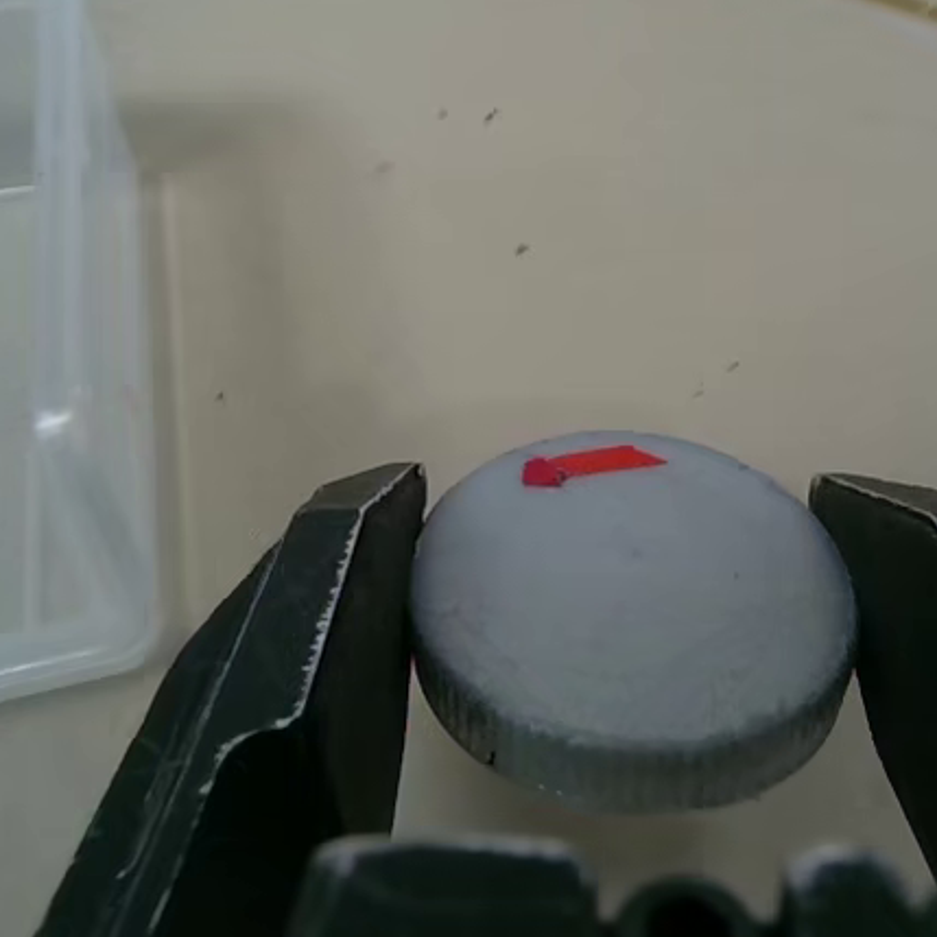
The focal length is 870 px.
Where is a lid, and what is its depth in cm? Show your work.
Position in the image: (630, 608)
Edge pixels: (413, 622), (857, 622)
Apparent size = 857 - 413 = 444 px
Actual size: about 4.4 cm
Depth = focal length * actual size / apparent size = 870 * 4.4 / 444 = 8.6 cm
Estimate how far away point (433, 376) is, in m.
0.150
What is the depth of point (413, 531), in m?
0.095
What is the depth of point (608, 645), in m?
0.079
